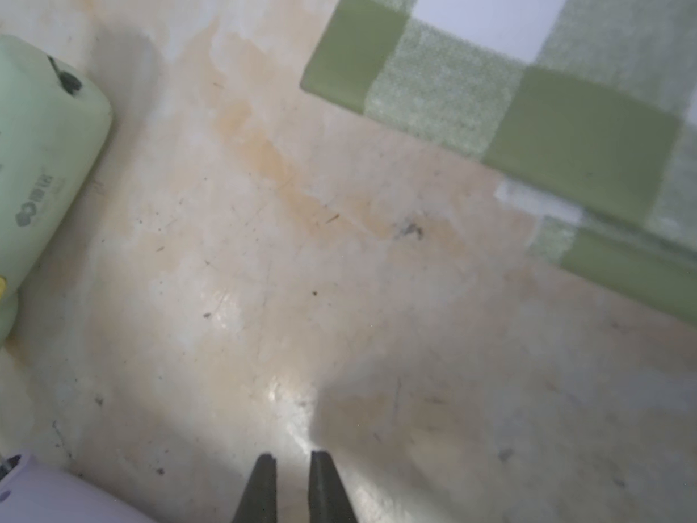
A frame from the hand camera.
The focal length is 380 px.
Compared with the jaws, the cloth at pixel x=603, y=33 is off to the right.
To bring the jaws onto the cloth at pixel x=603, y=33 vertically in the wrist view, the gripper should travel 3.5 inches up.
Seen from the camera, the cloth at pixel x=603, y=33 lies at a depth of 2.6 inches.
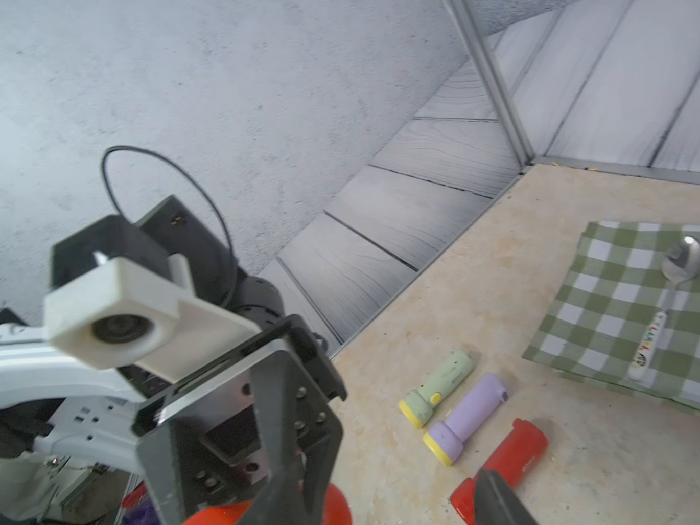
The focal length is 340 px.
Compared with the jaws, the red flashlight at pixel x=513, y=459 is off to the right.
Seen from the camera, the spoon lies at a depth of 15.2 inches.
